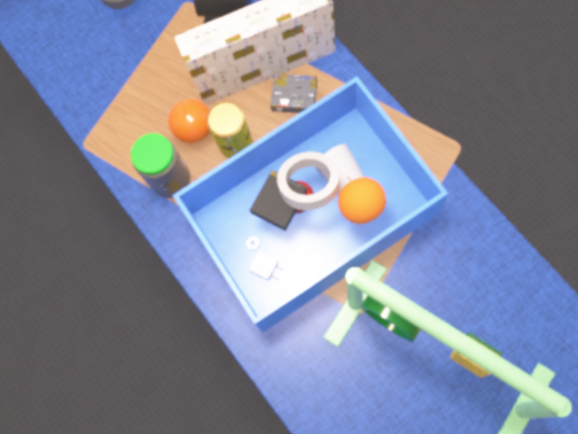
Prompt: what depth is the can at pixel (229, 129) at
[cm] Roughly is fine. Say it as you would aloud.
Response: one hundred thirty-two centimetres

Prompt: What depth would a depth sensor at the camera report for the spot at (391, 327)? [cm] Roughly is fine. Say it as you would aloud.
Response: one hundred eighteen centimetres

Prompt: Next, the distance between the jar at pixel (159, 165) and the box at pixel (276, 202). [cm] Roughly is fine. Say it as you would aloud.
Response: twenty-one centimetres

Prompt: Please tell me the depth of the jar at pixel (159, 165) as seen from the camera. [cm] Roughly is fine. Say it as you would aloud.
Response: one hundred twenty-eight centimetres

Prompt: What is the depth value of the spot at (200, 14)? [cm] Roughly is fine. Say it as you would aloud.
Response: one hundred thirty-six centimetres

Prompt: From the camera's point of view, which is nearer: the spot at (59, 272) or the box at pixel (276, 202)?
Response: the box at pixel (276, 202)

